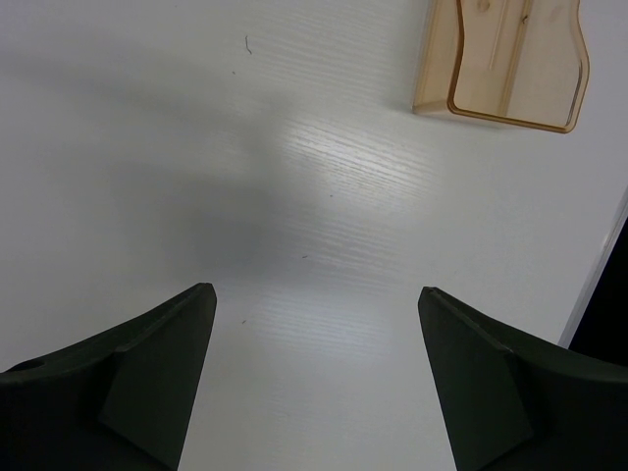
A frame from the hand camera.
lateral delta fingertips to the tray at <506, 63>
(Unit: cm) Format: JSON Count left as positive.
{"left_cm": -13}

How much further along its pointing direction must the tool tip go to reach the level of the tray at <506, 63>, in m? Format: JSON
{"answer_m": 0.19}

